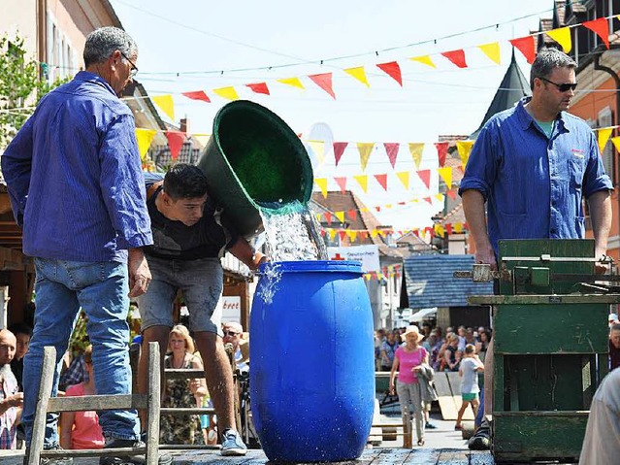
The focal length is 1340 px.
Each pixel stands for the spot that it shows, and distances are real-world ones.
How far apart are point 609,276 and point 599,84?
32.1 meters

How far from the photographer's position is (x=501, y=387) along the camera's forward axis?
229 inches

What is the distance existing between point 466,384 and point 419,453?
58.6 ft

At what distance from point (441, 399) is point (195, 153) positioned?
76.0 ft

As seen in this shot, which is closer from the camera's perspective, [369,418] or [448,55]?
[369,418]

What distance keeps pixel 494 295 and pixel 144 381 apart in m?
2.24

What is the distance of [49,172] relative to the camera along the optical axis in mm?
6023

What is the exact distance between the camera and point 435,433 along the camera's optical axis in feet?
80.1

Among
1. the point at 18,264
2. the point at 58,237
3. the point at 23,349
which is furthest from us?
the point at 18,264

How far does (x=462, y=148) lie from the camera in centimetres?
2053

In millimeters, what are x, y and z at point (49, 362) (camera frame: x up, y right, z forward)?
(-527, -1053, 5445)

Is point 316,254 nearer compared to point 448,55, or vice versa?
point 316,254

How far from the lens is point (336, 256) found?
4988 centimetres

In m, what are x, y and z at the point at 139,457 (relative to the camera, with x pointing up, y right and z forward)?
(-0.99, -0.75, 5.93)

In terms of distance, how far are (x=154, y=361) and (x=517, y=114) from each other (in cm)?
259

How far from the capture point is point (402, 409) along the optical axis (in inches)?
848

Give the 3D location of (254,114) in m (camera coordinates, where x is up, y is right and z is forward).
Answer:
(0.69, -0.32, 7.82)

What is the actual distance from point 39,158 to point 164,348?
1617 millimetres

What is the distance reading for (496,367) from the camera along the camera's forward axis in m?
5.81

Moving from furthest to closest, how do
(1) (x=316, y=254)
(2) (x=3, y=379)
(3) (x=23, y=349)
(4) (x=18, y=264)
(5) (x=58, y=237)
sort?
(4) (x=18, y=264) → (3) (x=23, y=349) → (2) (x=3, y=379) → (1) (x=316, y=254) → (5) (x=58, y=237)

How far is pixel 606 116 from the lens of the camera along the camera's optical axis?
117 feet

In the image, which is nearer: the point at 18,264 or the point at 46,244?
the point at 46,244

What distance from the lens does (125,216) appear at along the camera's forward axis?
5.88 m
